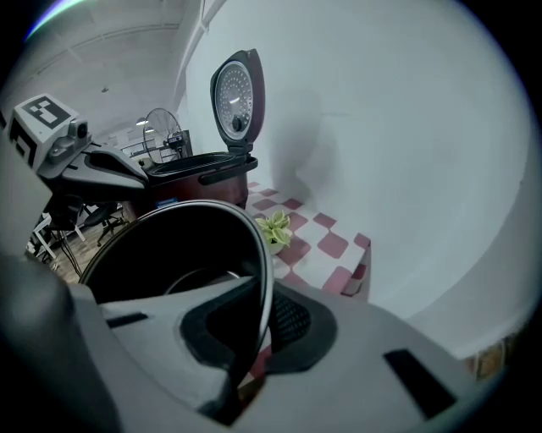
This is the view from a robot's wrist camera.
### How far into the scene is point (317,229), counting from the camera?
Estimated at 35.6cm.

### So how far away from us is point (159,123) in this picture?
That's 287.9cm.

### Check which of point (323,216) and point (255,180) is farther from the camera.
Point (255,180), it's more distant.

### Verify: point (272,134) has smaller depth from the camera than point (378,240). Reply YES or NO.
NO

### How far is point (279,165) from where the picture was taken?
Looks like 49.9cm.

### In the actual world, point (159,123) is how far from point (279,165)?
~501.3cm

